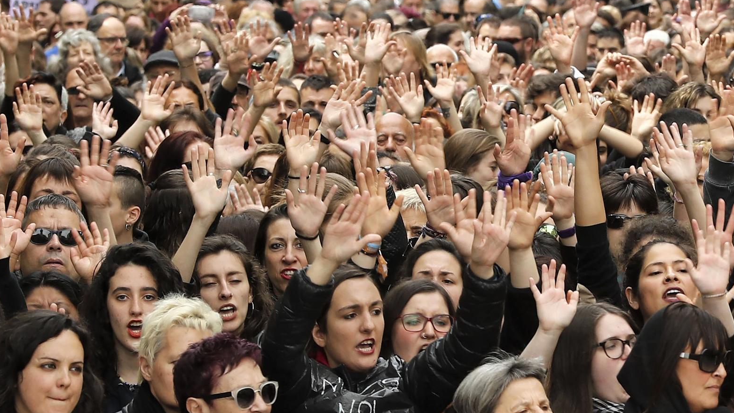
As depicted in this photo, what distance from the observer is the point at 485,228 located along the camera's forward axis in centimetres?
919

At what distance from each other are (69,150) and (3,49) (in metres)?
3.22

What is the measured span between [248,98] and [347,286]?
987 centimetres

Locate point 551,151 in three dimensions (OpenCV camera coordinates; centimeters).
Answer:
(125, -37, 1642)

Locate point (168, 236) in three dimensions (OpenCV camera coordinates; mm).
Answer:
(-993, 151, 12164)

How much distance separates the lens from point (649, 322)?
888 centimetres

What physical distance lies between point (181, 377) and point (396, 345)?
1.98 meters

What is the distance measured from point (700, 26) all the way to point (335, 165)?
7890 millimetres

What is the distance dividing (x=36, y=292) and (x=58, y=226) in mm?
986

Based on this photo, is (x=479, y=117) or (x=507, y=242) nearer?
(x=507, y=242)

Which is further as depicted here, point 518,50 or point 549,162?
point 518,50

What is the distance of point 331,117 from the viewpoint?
13.4 meters

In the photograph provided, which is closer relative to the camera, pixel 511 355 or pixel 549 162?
pixel 511 355

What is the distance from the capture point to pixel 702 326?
28.5 feet

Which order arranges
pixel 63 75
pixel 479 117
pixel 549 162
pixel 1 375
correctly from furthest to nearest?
pixel 63 75 > pixel 479 117 > pixel 549 162 > pixel 1 375

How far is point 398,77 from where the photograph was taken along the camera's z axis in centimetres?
1620

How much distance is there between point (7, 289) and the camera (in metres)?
9.98

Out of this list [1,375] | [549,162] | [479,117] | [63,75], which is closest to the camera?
[1,375]

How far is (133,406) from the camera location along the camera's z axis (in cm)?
902

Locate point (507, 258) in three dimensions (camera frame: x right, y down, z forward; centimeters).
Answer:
(63, 23, 1098)

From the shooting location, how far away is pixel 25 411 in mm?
8649

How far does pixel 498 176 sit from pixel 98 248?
2587 mm

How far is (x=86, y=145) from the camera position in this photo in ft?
39.2
